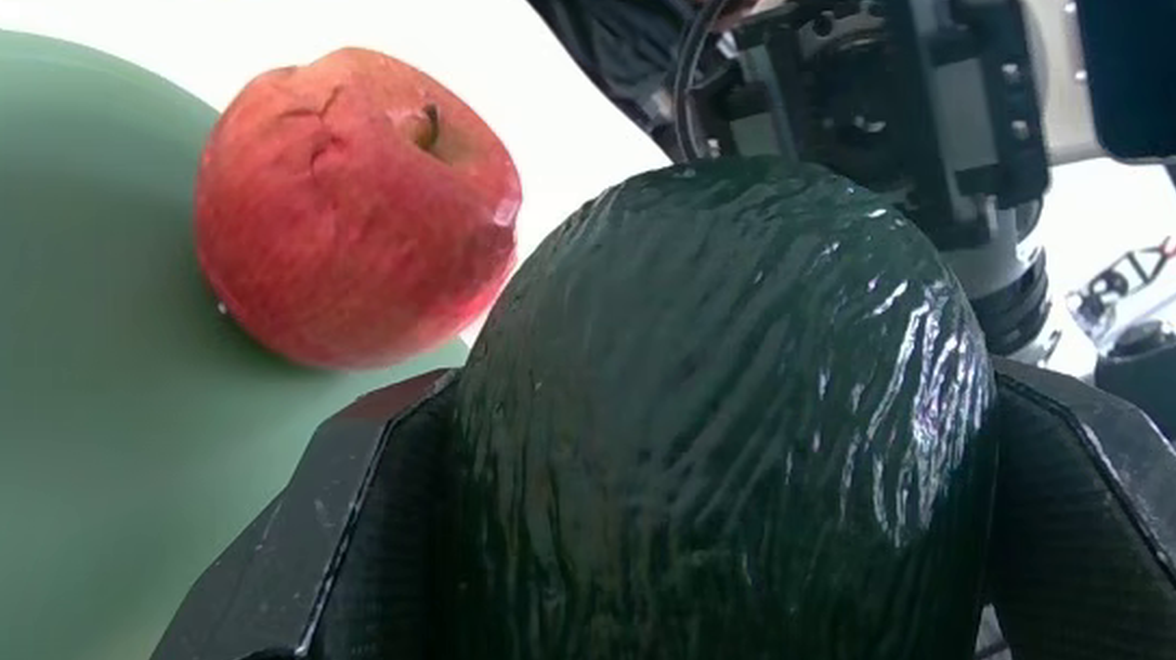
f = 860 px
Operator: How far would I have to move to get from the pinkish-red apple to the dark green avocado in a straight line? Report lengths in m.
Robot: 0.135
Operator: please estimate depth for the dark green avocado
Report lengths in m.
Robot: 0.066
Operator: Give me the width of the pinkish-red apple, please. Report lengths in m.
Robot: 0.072
